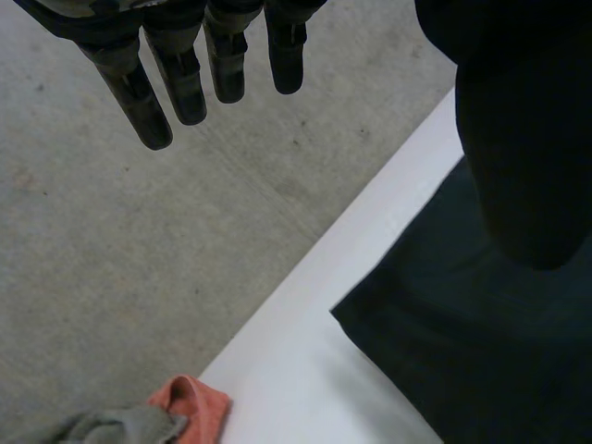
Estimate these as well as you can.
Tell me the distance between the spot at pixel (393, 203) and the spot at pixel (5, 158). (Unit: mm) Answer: 574 millimeters
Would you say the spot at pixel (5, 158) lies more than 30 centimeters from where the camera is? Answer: yep
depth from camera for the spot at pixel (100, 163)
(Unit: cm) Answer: 57.1 centimeters
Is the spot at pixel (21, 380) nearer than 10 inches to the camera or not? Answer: nope
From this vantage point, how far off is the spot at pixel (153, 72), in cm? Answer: 58.9 centimeters
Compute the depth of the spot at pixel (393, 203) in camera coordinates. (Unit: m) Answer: 0.504 meters
